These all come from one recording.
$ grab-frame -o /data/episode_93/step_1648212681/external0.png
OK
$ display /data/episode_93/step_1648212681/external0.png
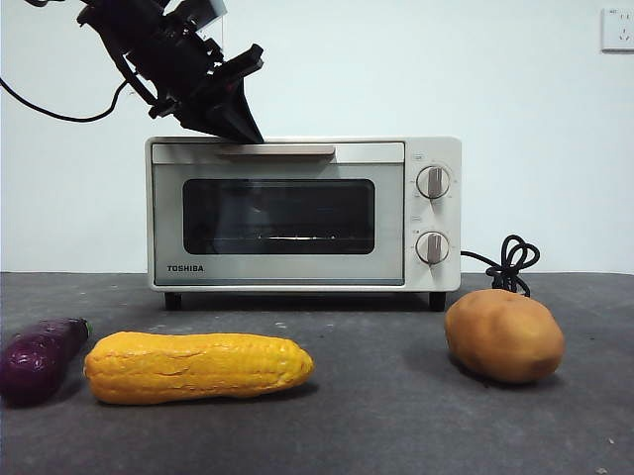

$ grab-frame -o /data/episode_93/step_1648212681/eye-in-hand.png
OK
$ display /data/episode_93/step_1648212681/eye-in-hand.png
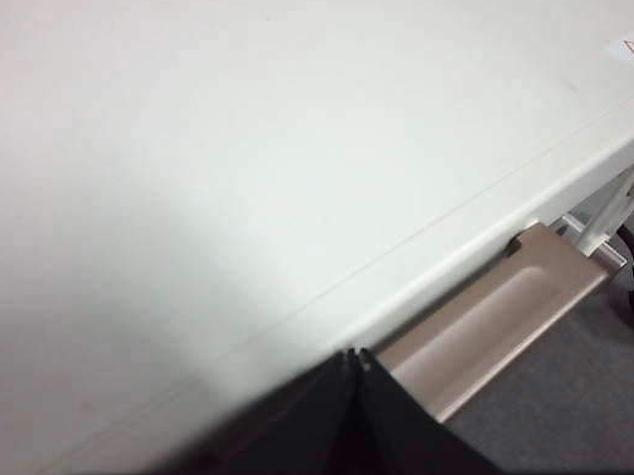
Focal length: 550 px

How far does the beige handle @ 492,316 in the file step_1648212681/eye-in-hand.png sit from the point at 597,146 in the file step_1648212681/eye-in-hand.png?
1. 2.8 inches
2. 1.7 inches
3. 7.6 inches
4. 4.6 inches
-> 1
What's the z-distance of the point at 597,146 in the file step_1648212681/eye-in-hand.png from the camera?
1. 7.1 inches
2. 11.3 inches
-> 1
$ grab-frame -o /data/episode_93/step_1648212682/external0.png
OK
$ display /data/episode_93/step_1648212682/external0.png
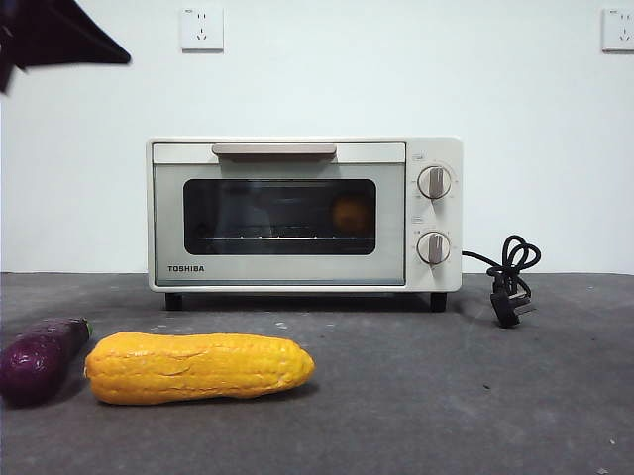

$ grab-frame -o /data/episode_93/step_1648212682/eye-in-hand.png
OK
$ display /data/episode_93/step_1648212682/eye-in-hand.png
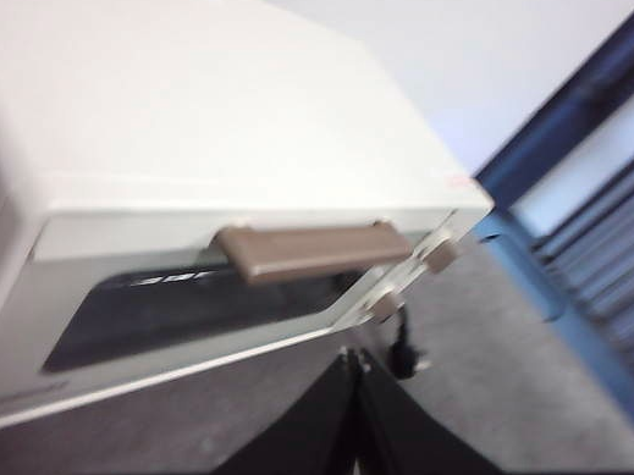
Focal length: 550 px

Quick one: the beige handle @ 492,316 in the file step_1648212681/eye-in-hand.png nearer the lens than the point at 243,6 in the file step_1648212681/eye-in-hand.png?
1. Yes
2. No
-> 1
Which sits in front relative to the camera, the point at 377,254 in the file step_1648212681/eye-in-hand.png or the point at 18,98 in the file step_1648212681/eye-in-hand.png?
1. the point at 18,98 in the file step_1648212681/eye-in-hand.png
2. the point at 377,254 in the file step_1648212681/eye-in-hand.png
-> 2
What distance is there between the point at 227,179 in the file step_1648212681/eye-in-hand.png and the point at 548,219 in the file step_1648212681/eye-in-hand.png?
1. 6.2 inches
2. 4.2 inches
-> 2
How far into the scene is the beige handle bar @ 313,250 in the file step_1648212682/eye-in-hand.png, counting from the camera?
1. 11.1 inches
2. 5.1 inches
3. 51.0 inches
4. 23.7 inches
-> 1
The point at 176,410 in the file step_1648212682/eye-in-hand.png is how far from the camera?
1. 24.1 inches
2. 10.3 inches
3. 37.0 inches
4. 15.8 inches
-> 4
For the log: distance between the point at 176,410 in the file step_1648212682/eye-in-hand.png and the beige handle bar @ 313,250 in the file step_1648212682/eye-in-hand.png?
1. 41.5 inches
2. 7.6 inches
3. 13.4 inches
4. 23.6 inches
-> 2
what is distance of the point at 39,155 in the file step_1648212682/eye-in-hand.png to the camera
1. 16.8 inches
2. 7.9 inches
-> 2
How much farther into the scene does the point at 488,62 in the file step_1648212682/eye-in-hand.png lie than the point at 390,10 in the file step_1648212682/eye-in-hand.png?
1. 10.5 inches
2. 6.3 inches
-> 1
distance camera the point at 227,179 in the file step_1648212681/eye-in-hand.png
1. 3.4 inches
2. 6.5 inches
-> 2
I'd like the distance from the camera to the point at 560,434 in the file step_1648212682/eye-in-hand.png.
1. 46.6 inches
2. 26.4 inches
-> 2
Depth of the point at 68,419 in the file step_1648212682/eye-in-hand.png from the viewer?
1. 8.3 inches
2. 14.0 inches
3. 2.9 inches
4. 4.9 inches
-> 2
